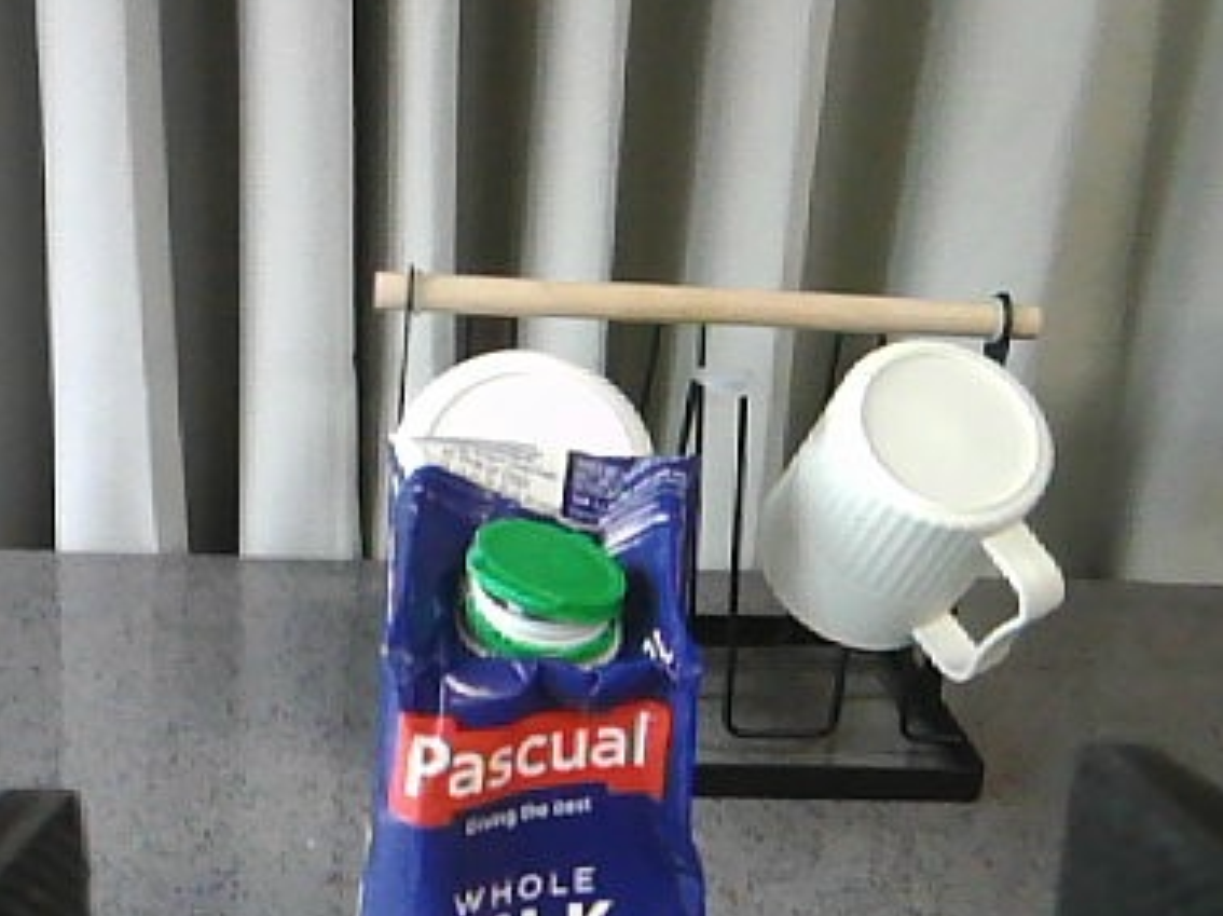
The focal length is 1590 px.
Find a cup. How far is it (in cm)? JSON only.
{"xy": [907, 493], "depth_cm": 52.0}
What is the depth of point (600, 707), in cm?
28.9
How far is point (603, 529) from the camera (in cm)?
32.2
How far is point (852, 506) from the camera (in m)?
0.54
